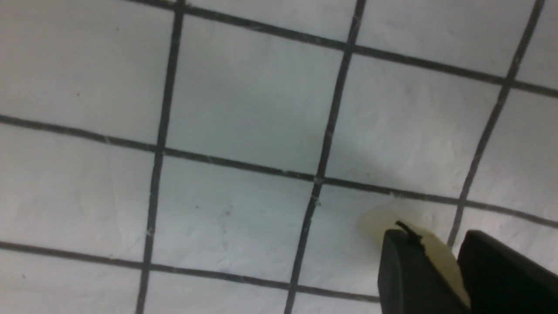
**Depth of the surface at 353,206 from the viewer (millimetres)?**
127 mm

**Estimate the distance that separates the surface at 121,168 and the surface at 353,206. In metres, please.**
0.073 m

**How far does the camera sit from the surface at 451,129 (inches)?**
4.8 in

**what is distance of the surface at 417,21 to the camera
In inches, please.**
4.4 in

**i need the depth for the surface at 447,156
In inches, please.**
4.9 in

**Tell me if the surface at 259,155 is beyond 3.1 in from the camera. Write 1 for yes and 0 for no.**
1

